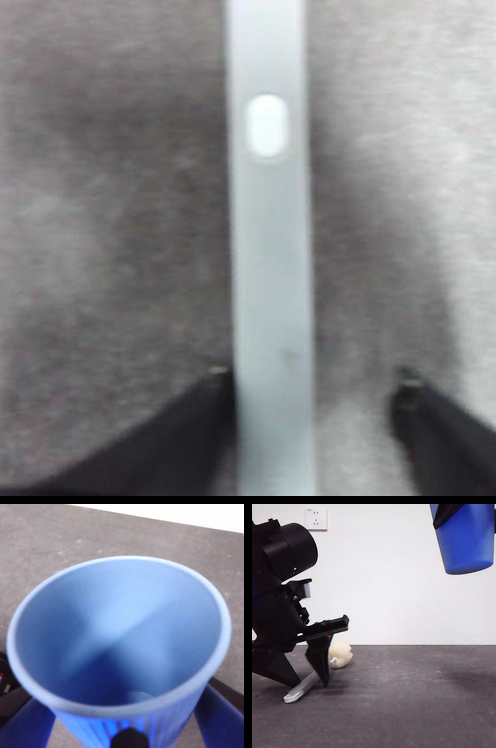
Reaching the cup brush at (268, 291) means the fingers travel 0.5 inches to the left, 1.0 inches up and 0.4 inches forward.
